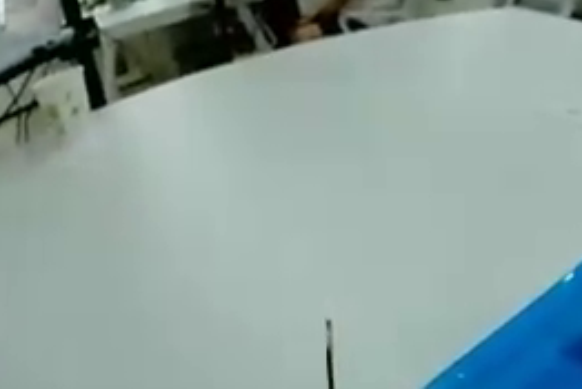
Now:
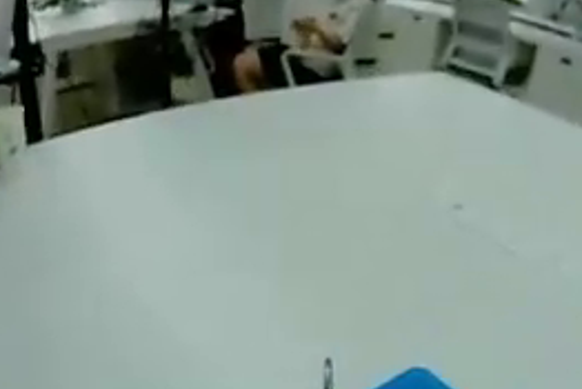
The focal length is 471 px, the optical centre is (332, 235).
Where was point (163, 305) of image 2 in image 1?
[264, 232]
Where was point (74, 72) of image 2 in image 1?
[133, 65]
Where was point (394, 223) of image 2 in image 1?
[511, 131]
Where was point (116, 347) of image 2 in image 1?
[210, 284]
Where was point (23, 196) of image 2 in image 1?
[89, 155]
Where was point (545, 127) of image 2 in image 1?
out of view
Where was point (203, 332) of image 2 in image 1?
[318, 255]
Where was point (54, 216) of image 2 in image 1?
[125, 166]
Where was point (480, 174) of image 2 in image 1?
out of view
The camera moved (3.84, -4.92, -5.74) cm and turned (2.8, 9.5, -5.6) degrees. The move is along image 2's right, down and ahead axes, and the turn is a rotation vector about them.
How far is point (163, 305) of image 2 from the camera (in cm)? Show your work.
In image 1: (264, 232)
Lens distortion: too large to triangulate
Depth by eye ~ 35.2 cm
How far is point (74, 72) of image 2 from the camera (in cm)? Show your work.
In image 1: (133, 65)
Lens distortion: too large to triangulate
Depth by eye ~ 288.9 cm
